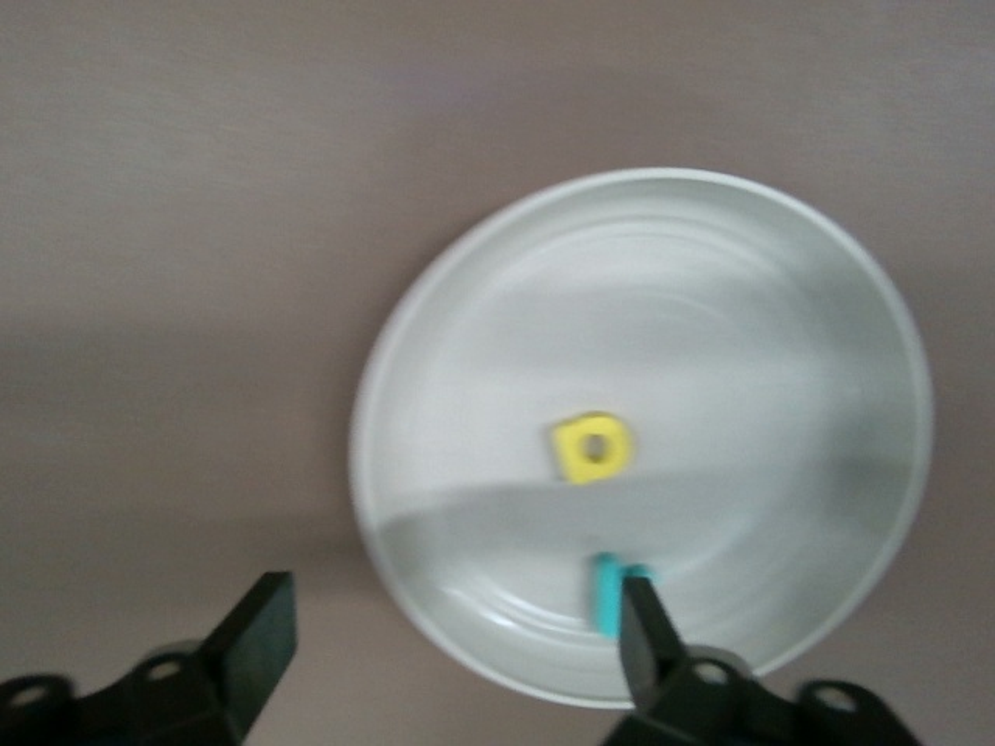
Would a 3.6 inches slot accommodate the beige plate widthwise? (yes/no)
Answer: no
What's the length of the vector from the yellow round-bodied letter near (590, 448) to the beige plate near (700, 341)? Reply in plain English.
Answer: The straight-line distance between the yellow round-bodied letter and the beige plate is 2.2 inches.
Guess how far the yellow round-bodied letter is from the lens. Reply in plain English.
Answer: The depth of the yellow round-bodied letter is 8.8 inches.
